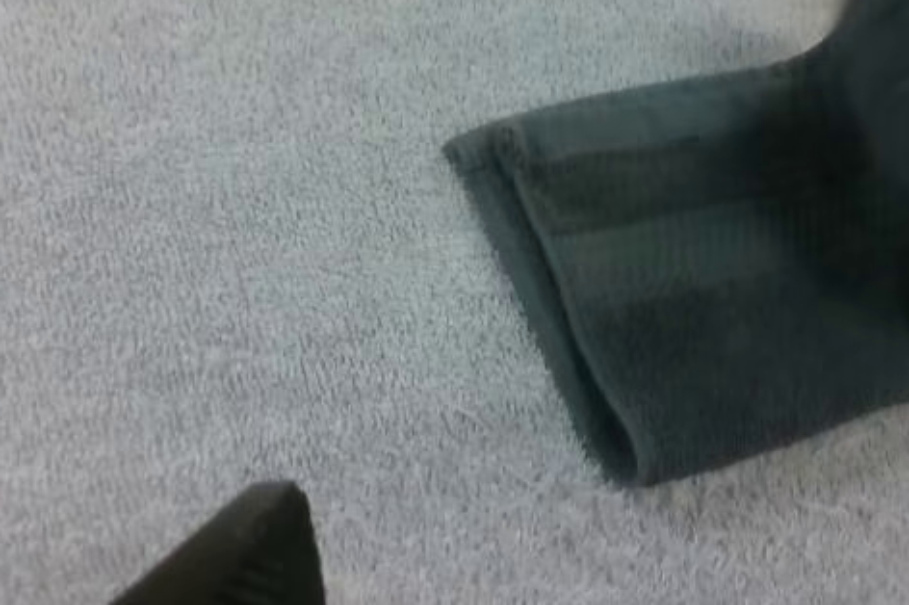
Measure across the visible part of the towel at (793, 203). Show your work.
Physical size ~ 13.6 cm
Endpoints: (734, 74), (886, 403)
Size in pixels = sqrt((886 - 734)**2 + (403 - 74)**2) = 362 px
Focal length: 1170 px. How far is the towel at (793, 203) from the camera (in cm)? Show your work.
Depth = focal length * physical size / size in pixels = 1170 * 13.6 / 362 = 44.0 cm
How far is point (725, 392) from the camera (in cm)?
38.3
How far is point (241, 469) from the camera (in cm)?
30.8
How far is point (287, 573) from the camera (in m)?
0.092
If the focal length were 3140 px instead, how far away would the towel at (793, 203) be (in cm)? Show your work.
Depth = focal length * physical size / size in pixels = 3140 * 13.6 / 362 = 118.0 cm
